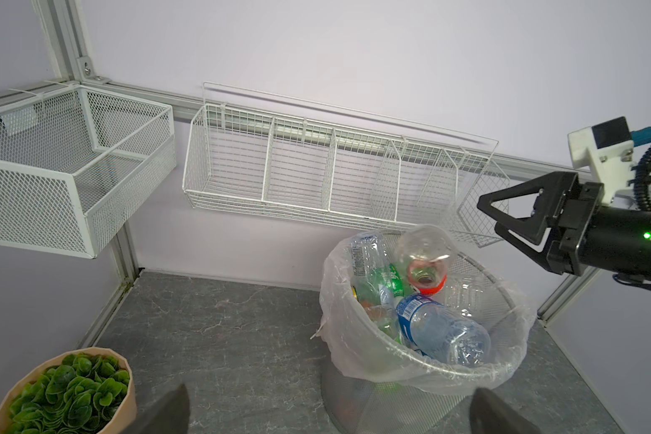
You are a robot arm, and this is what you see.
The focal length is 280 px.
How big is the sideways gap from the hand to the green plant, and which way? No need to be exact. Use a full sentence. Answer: The lateral shift required before the jaws line up with the green plant is 32 centimetres left.
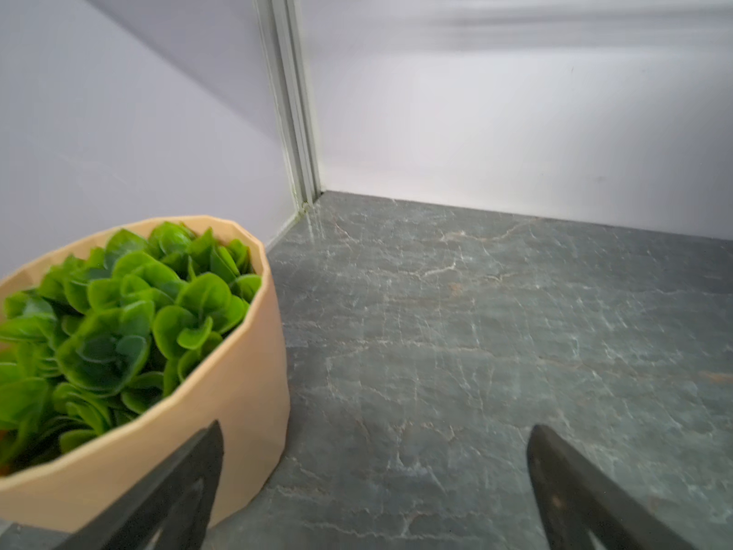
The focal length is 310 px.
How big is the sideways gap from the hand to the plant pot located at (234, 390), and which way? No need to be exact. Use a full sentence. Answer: The lateral shift required before the jaws line up with the plant pot is 5 centimetres left.
